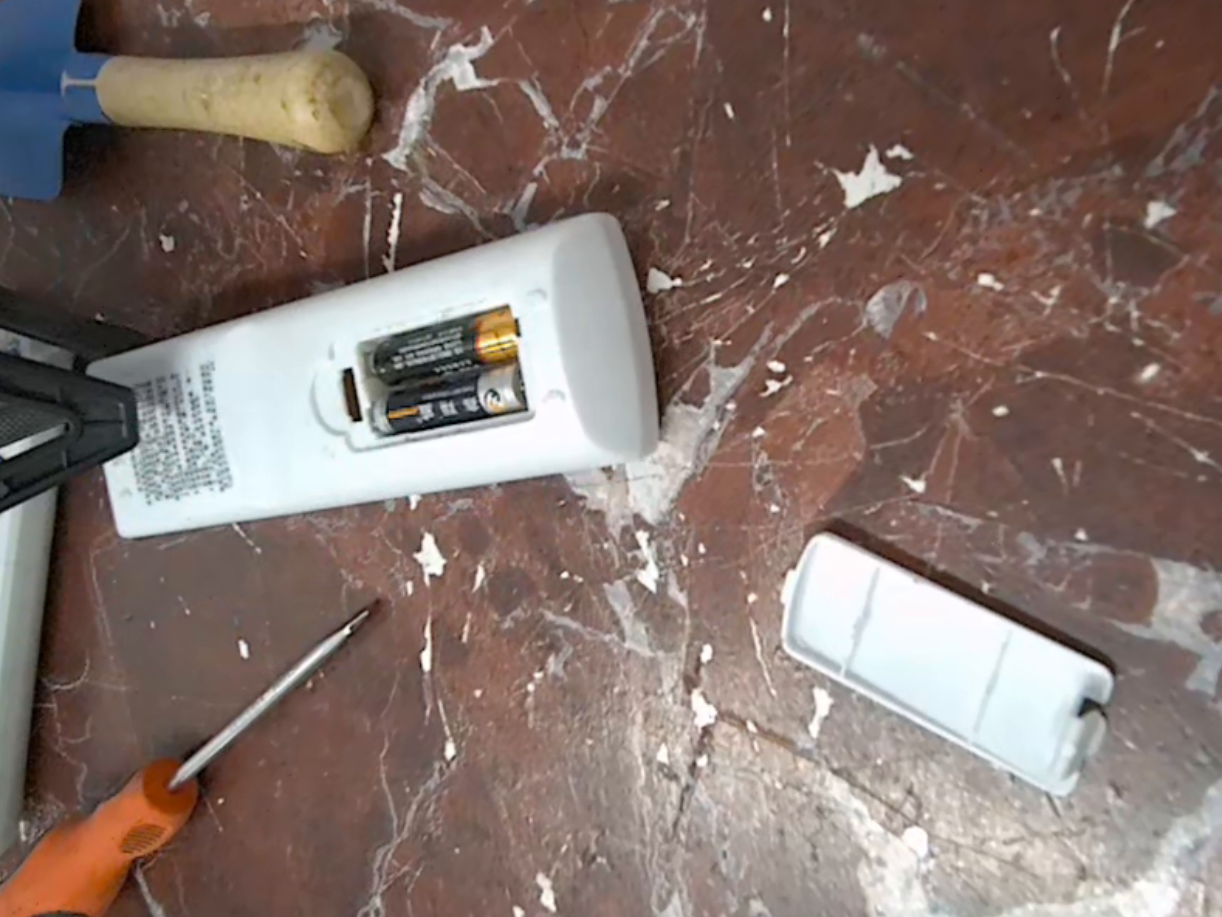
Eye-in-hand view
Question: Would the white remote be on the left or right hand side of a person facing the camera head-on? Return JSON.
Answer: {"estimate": "right"}

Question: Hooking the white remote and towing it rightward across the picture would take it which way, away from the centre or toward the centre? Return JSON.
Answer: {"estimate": "toward the centre"}

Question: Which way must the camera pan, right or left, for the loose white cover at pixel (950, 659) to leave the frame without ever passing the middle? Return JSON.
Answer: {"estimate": "left"}

